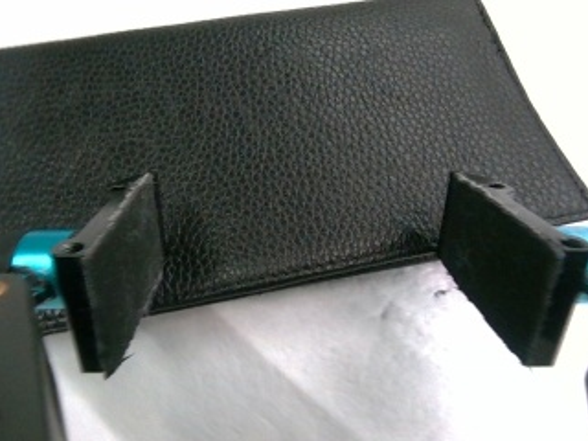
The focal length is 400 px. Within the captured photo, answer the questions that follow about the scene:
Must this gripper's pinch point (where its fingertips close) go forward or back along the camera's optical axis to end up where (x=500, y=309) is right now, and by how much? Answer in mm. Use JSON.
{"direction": "back", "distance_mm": 28}

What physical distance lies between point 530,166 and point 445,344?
5.2 centimetres

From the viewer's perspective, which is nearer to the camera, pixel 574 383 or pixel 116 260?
pixel 116 260

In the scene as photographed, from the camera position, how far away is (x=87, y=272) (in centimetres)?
6.6

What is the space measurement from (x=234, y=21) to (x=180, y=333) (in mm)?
105

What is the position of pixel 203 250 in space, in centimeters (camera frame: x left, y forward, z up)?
(2.4, 10.3, -0.8)

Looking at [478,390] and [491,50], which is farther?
[491,50]

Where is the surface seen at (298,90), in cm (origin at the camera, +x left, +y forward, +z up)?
(-0.1, 11.8, 3.8)

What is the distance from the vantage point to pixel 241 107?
0.113 meters

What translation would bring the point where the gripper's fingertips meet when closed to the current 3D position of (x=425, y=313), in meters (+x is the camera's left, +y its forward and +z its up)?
(-0.035, 0.001, -0.020)

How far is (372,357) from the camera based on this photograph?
108 millimetres

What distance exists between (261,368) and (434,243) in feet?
0.184

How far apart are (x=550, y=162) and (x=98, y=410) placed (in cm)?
13.3

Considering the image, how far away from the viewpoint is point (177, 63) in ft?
0.429

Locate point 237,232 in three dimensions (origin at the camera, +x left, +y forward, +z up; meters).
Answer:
(0.016, 0.112, -0.003)

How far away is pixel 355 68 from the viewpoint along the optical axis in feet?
0.403

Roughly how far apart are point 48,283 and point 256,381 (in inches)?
2.21

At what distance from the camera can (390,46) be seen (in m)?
0.128

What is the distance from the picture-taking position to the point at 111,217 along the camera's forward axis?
7.7 centimetres

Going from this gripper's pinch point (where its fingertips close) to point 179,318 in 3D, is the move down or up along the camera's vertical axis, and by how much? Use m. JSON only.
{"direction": "down", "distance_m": 0.021}

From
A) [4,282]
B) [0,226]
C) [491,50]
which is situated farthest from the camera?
[491,50]

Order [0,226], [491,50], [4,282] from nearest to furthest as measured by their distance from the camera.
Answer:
1. [4,282]
2. [0,226]
3. [491,50]

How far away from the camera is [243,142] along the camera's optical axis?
0.355 ft

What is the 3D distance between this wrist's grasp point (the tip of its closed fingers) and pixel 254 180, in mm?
22

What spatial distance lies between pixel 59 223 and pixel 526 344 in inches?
4.24

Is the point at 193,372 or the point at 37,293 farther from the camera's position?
the point at 193,372

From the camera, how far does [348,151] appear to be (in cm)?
10.9
